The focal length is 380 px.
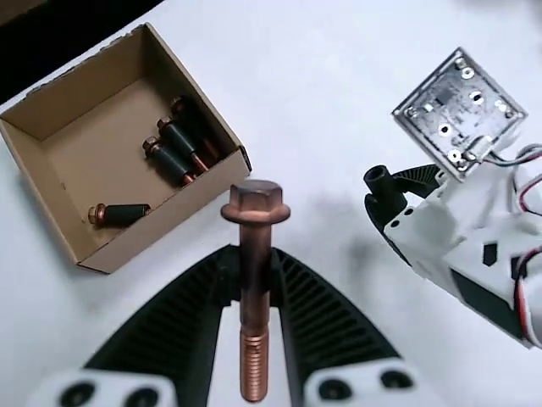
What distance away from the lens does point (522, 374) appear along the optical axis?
280 millimetres

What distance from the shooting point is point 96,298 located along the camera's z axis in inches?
12.66

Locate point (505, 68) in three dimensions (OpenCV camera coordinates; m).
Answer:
(0.223, -0.129, 0.365)

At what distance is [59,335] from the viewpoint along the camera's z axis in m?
0.314

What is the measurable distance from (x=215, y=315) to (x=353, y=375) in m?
0.042

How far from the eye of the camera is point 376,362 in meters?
0.082

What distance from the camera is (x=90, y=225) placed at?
1.115ft

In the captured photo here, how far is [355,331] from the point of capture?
9.3 cm

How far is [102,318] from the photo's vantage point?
12.43 inches

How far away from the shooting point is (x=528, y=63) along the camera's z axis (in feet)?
1.195

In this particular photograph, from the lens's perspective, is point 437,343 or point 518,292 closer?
point 518,292

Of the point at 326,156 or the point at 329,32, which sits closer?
the point at 326,156

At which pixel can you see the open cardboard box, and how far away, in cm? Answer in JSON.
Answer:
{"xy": [52, 144], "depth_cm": 37.0}

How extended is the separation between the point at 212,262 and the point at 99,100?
317 mm

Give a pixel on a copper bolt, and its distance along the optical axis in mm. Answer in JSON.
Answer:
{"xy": [253, 280], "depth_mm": 128}

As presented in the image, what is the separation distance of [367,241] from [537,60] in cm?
24.5

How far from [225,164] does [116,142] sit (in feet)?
0.440

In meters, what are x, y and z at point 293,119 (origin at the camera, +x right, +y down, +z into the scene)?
(0.021, -0.080, 0.366)

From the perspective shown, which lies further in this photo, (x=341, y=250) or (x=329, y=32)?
(x=329, y=32)
